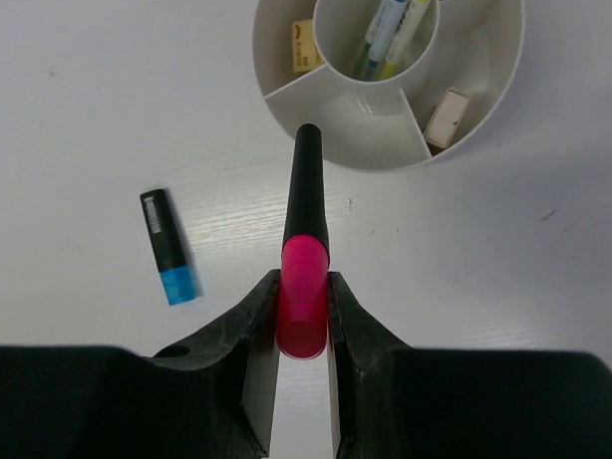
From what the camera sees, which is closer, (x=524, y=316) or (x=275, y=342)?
(x=275, y=342)

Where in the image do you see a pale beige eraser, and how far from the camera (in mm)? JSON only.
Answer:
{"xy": [446, 117], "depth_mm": 216}

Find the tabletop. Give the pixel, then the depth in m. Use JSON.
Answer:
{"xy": [92, 113], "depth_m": 0.369}

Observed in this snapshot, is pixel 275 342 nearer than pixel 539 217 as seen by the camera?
Yes

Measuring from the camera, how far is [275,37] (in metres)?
0.232

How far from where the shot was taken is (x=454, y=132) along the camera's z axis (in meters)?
0.215

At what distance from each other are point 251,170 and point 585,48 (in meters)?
0.265

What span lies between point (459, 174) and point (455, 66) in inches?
3.10

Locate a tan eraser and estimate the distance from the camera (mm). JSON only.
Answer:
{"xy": [305, 45], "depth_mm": 242}

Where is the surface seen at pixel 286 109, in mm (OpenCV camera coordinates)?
(-12, -74, 241)

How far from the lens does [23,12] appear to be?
1.229 ft

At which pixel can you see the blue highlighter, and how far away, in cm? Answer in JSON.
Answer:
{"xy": [169, 247], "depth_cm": 35.0}

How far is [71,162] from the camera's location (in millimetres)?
381

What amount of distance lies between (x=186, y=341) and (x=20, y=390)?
0.160ft

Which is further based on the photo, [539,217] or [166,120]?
[166,120]

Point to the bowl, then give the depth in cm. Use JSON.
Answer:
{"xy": [363, 132], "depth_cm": 29.0}

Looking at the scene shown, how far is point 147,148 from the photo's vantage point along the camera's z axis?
0.359m

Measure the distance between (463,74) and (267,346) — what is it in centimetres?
26.3

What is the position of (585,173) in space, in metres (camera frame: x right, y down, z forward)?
(0.203, -0.041, 0.274)

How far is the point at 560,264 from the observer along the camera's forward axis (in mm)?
286

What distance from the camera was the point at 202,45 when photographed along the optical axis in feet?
1.098

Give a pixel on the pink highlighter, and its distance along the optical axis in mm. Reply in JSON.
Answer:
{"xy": [303, 262], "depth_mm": 126}

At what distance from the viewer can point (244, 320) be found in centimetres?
9.5
